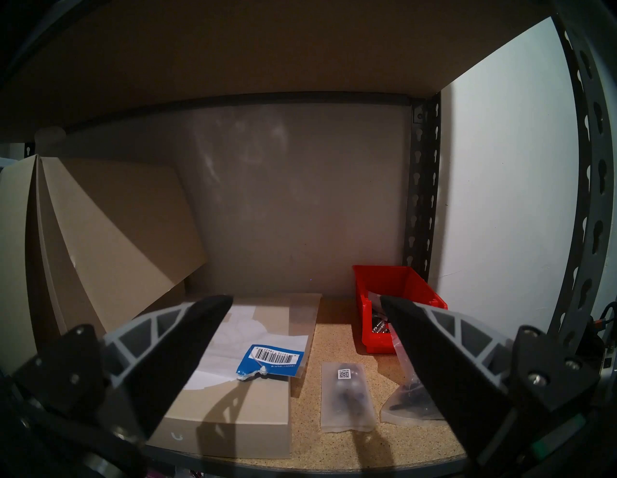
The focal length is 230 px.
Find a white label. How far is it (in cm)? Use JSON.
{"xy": [262, 354], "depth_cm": 21.8}
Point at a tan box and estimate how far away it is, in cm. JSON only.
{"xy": [99, 238], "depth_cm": 20.6}
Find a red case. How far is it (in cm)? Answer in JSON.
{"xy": [397, 281], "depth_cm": 40.6}
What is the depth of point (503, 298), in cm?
46.0
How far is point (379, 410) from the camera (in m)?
0.208
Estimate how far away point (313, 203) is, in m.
0.433
